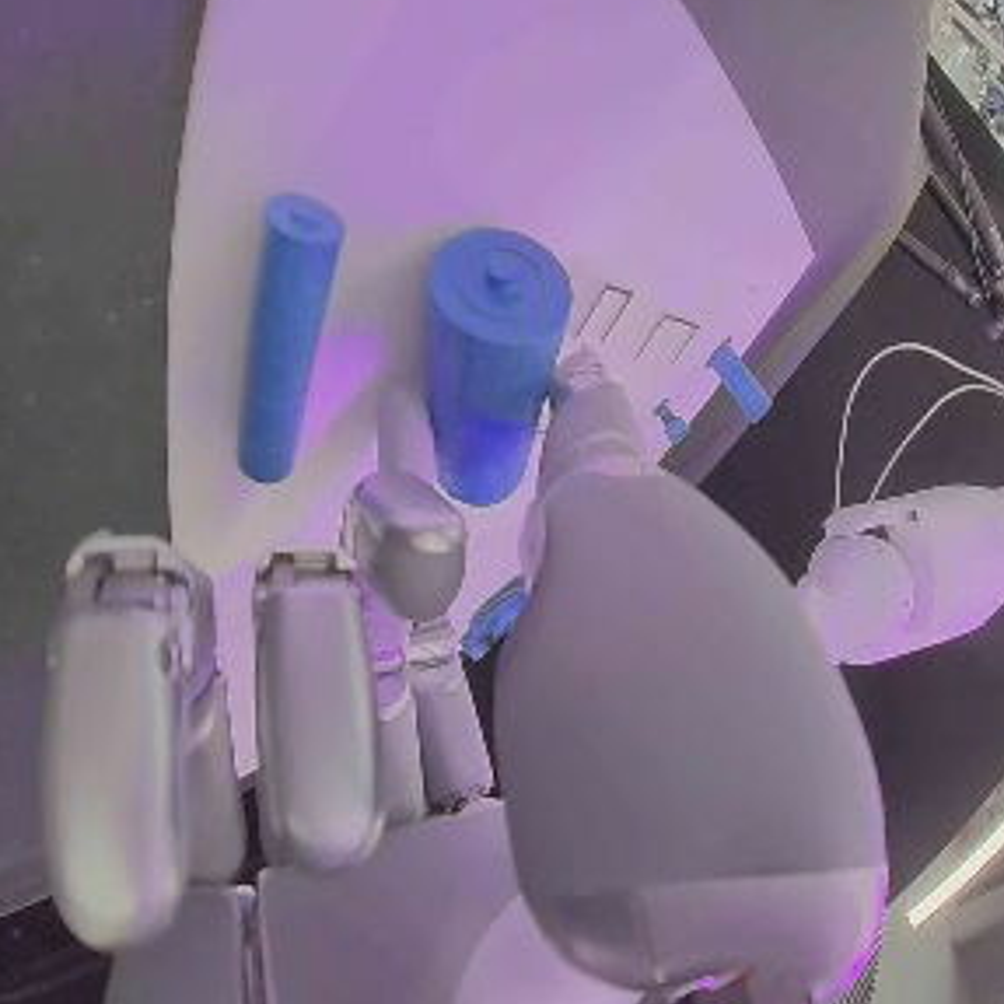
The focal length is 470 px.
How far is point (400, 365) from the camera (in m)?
0.125
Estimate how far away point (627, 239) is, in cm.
14.6
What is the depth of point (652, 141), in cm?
11.9
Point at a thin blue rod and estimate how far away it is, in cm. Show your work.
Position in the image: (288, 334)
Edge pixels: (270, 479), (307, 198)
Size in the image = sqrt((307 - 270)^2 + (479 - 198)^2) = 283 px
Real size ≈ 4.9 cm
Depth = focal length * real size / size in the image = 470 * 4.9 / 283 = 8.1 cm
